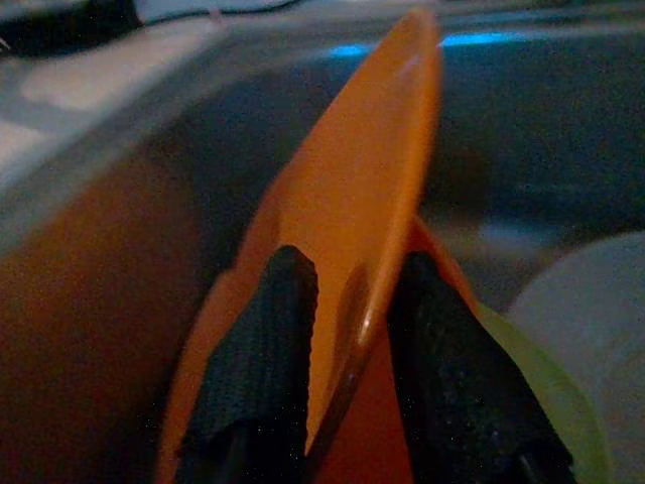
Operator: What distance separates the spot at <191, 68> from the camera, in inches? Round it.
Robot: about 12 inches
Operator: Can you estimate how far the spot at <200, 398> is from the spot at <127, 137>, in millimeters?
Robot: about 205 millimeters
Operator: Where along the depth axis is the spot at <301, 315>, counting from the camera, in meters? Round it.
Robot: about 0.07 meters
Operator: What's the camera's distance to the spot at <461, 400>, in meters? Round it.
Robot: about 0.06 meters
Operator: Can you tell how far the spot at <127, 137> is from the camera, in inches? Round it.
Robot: about 9 inches
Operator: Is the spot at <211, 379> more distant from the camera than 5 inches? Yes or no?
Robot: no
